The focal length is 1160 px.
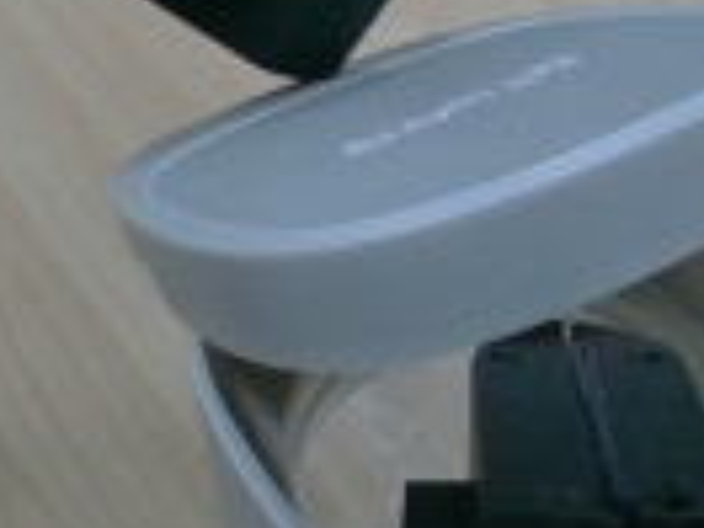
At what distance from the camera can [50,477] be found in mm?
260

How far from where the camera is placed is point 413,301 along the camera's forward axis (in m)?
0.09

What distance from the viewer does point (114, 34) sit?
0.38 meters

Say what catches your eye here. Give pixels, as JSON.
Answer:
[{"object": "clear container", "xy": [386, 456]}, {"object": "tub", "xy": [258, 509]}, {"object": "tilted lid", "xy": [514, 173]}]

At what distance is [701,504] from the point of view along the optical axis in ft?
0.24

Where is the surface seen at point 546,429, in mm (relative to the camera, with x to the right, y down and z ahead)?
(14, 12, 84)

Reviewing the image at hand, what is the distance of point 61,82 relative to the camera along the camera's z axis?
359 millimetres

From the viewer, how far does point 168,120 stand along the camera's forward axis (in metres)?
0.34

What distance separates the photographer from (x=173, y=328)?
288 mm

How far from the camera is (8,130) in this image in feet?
1.13

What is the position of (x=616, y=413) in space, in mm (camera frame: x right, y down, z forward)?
(20, 11, 86)
